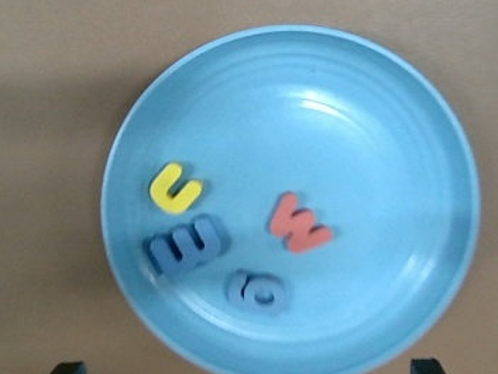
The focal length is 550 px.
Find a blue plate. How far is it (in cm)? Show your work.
Position in the image: (397, 124)
Endpoints: (100, 206), (480, 206)
Size in the image = 480 - 100 = 380 px
Real size ~ 19.7 cm
Depth = focal length * real size / size in the image = 550 * 19.7 / 380 = 28.5 cm
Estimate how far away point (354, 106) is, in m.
0.29
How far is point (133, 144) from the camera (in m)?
0.28
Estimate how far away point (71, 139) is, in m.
0.30
